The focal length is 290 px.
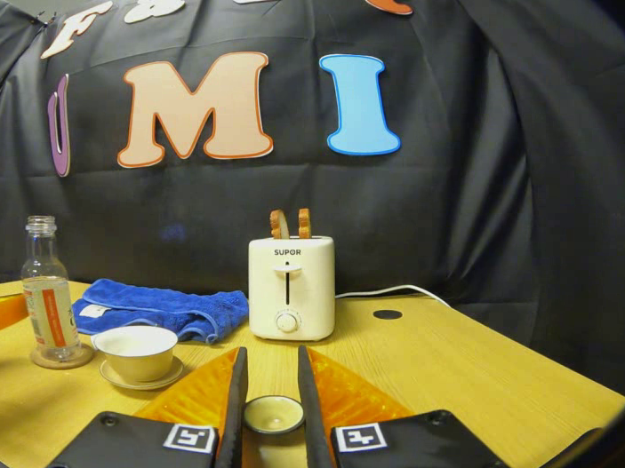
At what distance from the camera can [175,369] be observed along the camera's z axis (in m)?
0.248

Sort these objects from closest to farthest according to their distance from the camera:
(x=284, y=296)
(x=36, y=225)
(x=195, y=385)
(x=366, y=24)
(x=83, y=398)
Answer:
(x=195, y=385) < (x=83, y=398) < (x=36, y=225) < (x=284, y=296) < (x=366, y=24)

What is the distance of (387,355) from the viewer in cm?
34.0

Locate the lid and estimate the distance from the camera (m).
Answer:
(274, 414), 0.093 m

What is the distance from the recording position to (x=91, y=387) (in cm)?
19.1

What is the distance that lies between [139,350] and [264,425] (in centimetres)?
22.3

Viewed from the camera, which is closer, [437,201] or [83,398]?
[83,398]

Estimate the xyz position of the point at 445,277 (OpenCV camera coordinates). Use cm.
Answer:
(32.1, 11.7, 61.8)

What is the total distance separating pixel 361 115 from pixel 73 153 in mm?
773

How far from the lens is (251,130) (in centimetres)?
58.4

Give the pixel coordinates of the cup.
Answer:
(139, 351)

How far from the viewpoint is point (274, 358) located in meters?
0.343

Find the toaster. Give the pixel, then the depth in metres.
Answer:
(291, 286), 0.386 metres

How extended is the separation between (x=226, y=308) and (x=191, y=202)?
12.03 inches

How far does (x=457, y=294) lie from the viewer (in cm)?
62.1

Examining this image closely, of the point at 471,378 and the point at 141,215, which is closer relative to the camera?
the point at 471,378

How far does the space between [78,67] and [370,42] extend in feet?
2.965

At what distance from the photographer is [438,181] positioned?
1.937ft

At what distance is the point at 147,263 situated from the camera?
621mm

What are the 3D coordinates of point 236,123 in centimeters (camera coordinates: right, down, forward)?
(-16.7, -28.4, 57.8)
